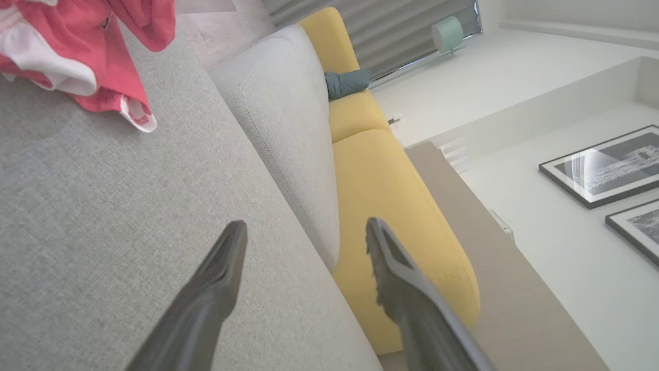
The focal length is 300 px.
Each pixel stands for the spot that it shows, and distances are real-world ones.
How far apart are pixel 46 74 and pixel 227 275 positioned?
15.1 centimetres

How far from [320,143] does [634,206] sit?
145.7 cm

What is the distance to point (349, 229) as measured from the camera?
103.2cm

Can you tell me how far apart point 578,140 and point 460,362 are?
2385 mm

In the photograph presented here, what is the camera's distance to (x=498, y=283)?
0.997 metres

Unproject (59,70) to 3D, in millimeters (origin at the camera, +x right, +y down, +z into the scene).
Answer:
(-134, -58, 137)

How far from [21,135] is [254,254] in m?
0.208

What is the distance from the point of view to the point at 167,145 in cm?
24.0

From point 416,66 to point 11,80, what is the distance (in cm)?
383.4

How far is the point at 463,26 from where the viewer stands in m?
3.566

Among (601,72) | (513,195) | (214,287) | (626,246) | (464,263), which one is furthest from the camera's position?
(601,72)

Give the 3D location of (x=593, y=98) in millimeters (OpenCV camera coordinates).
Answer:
(1665, -550, 1990)

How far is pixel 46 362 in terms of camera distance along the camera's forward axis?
4.47 inches

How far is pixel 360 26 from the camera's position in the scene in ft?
11.492

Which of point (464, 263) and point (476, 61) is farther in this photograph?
point (476, 61)

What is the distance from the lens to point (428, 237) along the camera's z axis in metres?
0.885

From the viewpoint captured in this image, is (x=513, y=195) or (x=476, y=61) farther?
(x=476, y=61)

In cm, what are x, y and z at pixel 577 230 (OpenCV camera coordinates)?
(113.3, 20.6, 141.2)

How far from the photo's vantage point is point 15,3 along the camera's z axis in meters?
0.119

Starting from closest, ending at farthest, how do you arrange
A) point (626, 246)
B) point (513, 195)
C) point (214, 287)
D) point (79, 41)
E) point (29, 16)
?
point (214, 287) → point (29, 16) → point (79, 41) → point (626, 246) → point (513, 195)

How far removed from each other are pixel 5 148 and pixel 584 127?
259.4 cm

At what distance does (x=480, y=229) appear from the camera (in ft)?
3.971
